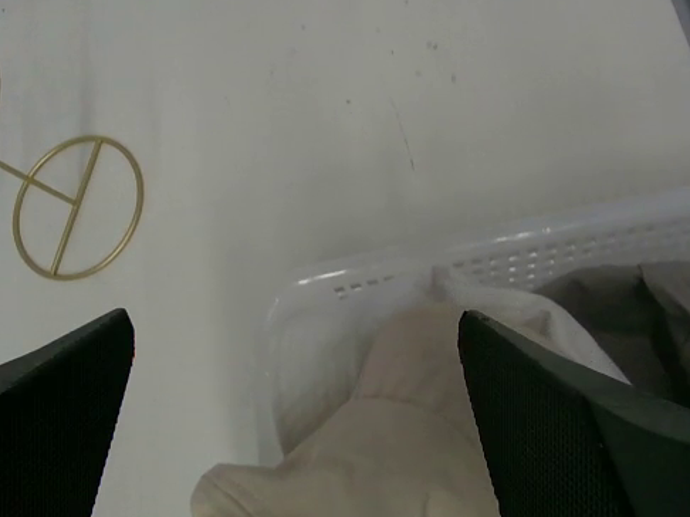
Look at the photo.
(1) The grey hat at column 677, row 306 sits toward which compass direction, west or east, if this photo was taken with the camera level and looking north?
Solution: East
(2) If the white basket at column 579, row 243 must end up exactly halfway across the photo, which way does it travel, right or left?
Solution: Left
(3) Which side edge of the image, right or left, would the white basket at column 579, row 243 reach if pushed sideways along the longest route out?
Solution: Left
